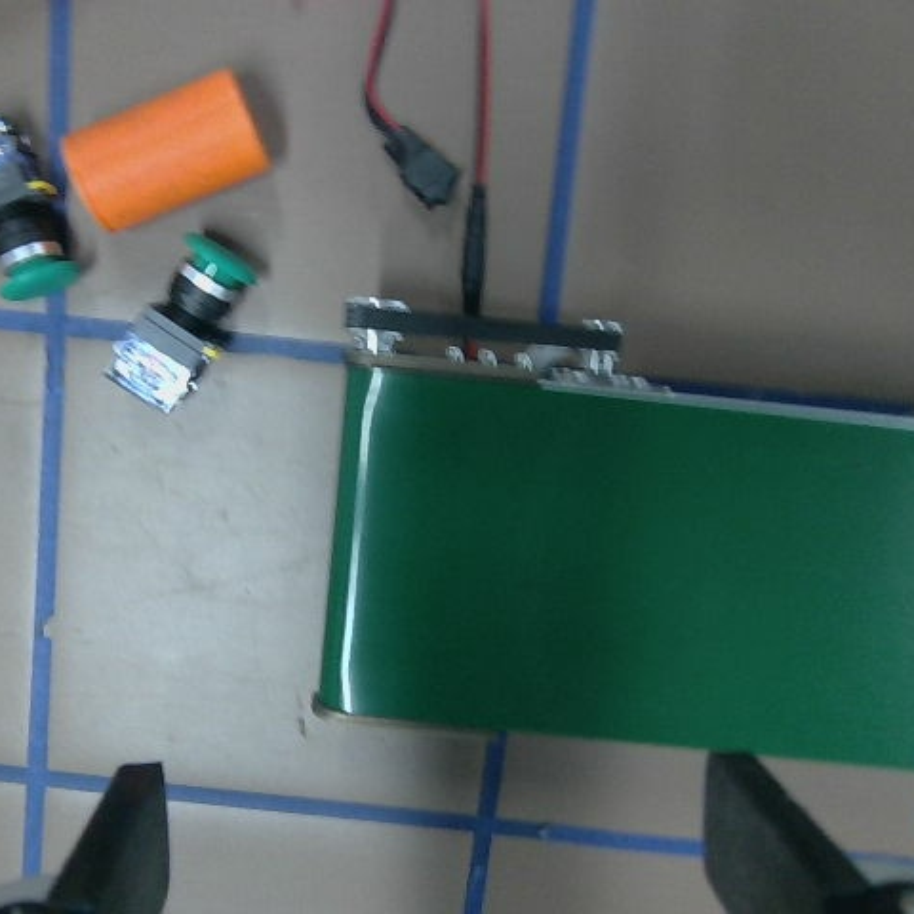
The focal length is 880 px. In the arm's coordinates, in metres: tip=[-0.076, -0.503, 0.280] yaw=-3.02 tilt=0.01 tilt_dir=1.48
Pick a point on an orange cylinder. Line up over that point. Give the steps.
Orange cylinder: pixel (187, 143)
Going straight down, the gripper lands at: (394, 532)
Error right in the picture ≈ -0.086 m
Error up in the picture ≈ 0.165 m
Picture right, in the arm's axes = (cos(yaw), sin(yaw)) = (cos(-3.02), sin(-3.02)) = (-0.993, -0.121)
Picture up, in the arm's axes = (-sin(yaw), cos(yaw)) = (0.121, -0.993)
Move = error right * picture right + error up * picture up = -0.086 * (-0.993, -0.121) + 0.165 * (0.121, -0.993) = (0.105, -0.153) m
New position = tip + move = (-0.076, -0.503) + (0.105, -0.153) = (0.029, -0.656) m
Length of the move = sqrt(0.105^2 + (-0.153)^2) = 0.186 m
Already lined up (within 0.02 m)? 0.186 >= 0.02, so no
